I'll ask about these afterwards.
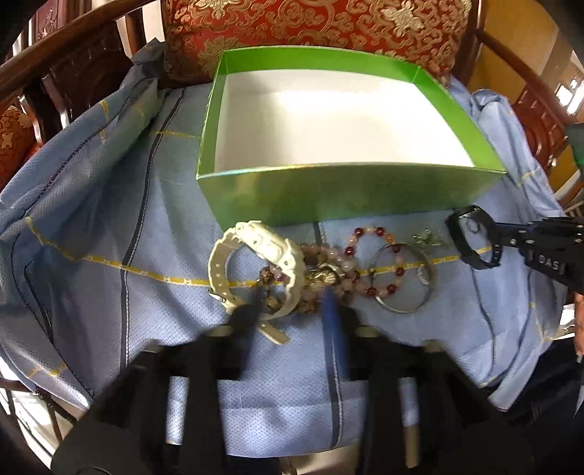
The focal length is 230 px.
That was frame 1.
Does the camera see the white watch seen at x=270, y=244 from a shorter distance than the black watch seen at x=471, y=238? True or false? true
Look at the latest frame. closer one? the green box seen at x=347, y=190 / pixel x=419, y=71 green box seen at x=347, y=190
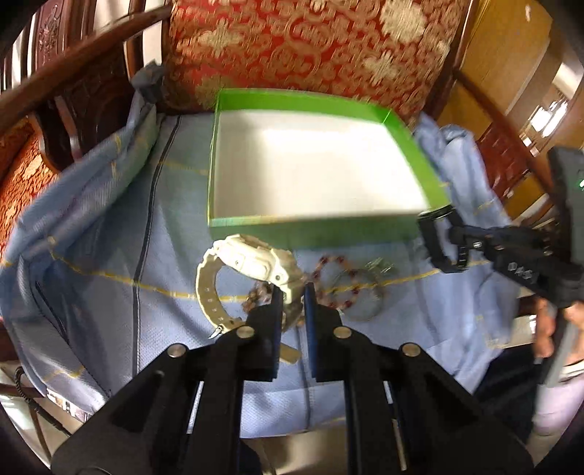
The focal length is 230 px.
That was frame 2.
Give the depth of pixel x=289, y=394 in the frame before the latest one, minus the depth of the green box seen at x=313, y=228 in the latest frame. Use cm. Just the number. -7.3
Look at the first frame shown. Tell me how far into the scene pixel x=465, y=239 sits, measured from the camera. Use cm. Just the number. 18.8
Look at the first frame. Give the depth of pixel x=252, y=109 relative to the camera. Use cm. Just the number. 24.2
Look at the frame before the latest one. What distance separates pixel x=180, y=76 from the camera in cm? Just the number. 24.3
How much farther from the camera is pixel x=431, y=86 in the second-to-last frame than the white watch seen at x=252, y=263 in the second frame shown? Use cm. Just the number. 10.4
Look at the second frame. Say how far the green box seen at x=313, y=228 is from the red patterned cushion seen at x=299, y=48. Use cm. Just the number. 23.6
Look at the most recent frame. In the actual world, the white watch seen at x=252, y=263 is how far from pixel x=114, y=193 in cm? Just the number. 17.8
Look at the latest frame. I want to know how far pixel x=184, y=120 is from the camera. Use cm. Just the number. 29.7
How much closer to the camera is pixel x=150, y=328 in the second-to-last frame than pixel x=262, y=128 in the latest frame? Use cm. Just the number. 17.9
